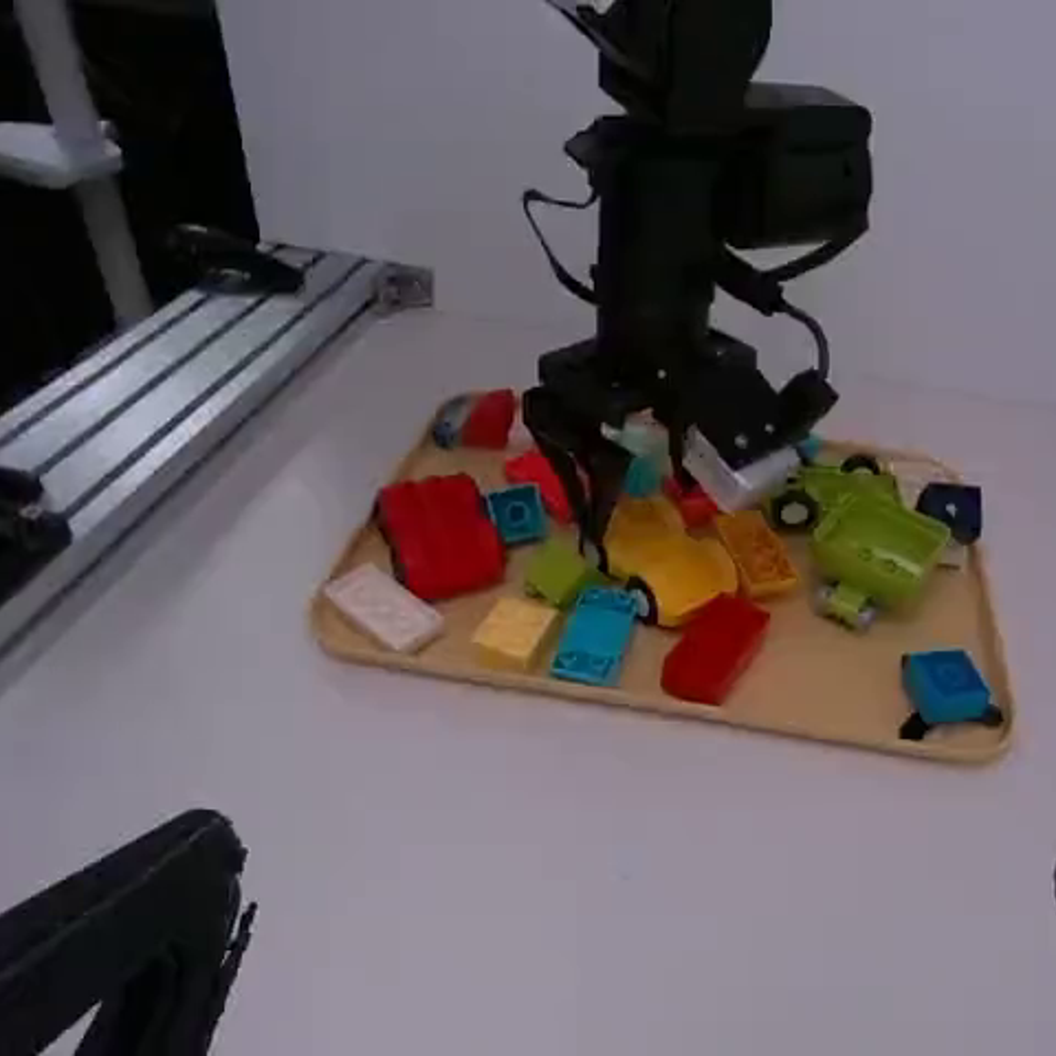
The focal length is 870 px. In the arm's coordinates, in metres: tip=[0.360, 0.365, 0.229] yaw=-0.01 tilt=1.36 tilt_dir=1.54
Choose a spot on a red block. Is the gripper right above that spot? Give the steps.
Red block: at (713, 647)
Where the gripper would land: below the image
Gap right in the image ≈ 0.051 m
Gap up in the image ≈ 0.265 m
Image right, in the arm's axes = (cos(yaw), sin(yaw)) = (cos(-0.01), sin(-0.01)) = (1.000, -0.010)
Image up, in the arm's axes = (-sin(yaw), cos(yaw)) = (0.010, 1.000)
Move = gap right × image right + gap up × image up = 0.051 × (1.000, -0.010) + 0.265 × (0.010, 1.000) = (0.054, 0.264) m
New position = tip + move = (0.360, 0.365) + (0.054, 0.264) = (0.414, 0.629) m
Distance to move = √(0.054² + 0.264²) = 0.269 m
Lined up (within 0.02 m)? 0.269 ≥ 0.02, so no
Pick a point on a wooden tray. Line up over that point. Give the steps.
Wooden tray: at (823, 713)
Where the gripper would land: below the image
Gap right in the image ≈ 0.112 m
Gap up in the image ≈ 0.244 m
Image right, in the arm's axes = (cos(yaw), sin(yaw)) = (cos(-0.01), sin(-0.01)) = (1.000, -0.010)
Image up, in the arm's axes = (-sin(yaw), cos(yaw)) = (0.010, 1.000)
Move = gap right × image right + gap up × image up = 0.112 × (1.000, -0.010) + 0.244 × (0.010, 1.000) = (0.114, 0.243) m
New position = tip + move = (0.360, 0.365) + (0.114, 0.243) = (0.474, 0.608) m
Distance to move = √(0.114² + 0.243²) = 0.268 m
Already lined up (within 0.02 m)? 0.268 ≥ 0.02, so no
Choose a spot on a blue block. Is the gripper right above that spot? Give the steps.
Blue block: at (597, 634)
Where the gripper would land: below the image
Gap right in the image ≈ -0.009 m
Gap up in the image ≈ 0.271 m
Image right, in the arm's axes = (cos(yaw), sin(yaw)) = (cos(-0.01), sin(-0.01)) = (1.000, -0.010)
Image up, in the arm's axes = (-sin(yaw), cos(yaw)) = (0.010, 1.000)
Move = gap right × image right + gap up × image up = -0.009 × (1.000, -0.010) + 0.271 × (0.010, 1.000) = (-0.006, 0.271) m
New position = tip + move = (0.360, 0.365) + (-0.006, 0.271) = (0.354, 0.636) m
Distance to move = √((-0.006)² + 0.271²) = 0.271 m
Lined up (within 0.02 m)? 0.271 ≥ 0.02, so no
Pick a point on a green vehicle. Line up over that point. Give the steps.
Green vehicle: at (878, 548)
Where the gripper would land: below the image
Gap right in the image ≈ 0.149 m
Gap up in the image ≈ 0.336 m
Image right, in the arm's axes = (cos(yaw), sin(yaw)) = (cos(-0.01), sin(-0.01)) = (1.000, -0.010)
Image up, in the arm's axes = (-sin(yaw), cos(yaw)) = (0.010, 1.000)
Move = gap right × image right + gap up × image up = 0.149 × (1.000, -0.010) + 0.336 × (0.010, 1.000) = (0.152, 0.335) m
New position = tip + move = (0.360, 0.365) + (0.152, 0.335) = (0.512, 0.700) m
Distance to move = √(0.152² + 0.335²) = 0.368 m
Already lined up (within 0.02 m)? 0.368 ≥ 0.02, so no
